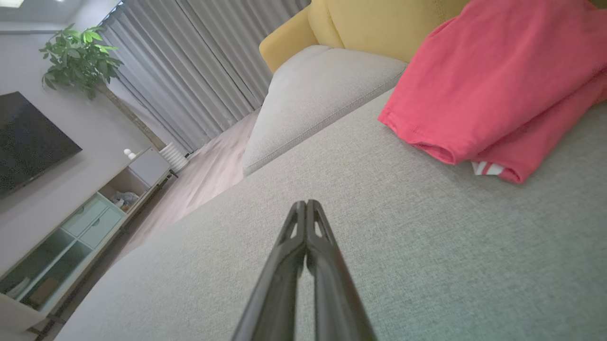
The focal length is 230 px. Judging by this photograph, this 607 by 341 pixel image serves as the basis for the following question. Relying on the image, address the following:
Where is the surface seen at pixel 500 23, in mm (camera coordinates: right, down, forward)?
(165, -140, 187)

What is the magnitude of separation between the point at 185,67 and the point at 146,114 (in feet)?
3.073

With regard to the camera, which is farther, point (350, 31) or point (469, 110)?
point (350, 31)

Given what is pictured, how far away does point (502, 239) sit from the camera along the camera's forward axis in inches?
5.47

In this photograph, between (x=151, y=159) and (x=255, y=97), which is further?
(x=255, y=97)

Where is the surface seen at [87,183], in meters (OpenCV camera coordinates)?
(-2.170, -0.064, 2.273)

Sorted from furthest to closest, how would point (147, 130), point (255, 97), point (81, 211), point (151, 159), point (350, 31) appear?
point (255, 97) → point (147, 130) → point (151, 159) → point (81, 211) → point (350, 31)

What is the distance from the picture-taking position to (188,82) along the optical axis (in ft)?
11.034

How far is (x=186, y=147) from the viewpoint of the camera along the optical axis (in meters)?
3.871

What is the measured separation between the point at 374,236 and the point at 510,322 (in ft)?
0.304

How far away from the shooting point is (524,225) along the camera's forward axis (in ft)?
0.451

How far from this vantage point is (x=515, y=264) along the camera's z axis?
0.419 feet

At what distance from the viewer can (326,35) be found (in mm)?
1700

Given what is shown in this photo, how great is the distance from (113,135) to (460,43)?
362.0cm

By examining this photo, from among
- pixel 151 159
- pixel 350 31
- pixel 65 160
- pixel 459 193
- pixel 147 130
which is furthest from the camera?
pixel 147 130

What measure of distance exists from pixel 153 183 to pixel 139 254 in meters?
2.502

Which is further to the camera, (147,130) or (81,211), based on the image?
(147,130)

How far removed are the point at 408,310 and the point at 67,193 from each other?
9.732ft

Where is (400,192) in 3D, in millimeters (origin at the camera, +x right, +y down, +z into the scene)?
(85, 2, 204)

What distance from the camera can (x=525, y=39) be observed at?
0.171 meters

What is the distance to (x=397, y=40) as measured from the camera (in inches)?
25.13

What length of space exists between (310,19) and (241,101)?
5.654ft

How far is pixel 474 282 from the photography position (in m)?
0.133
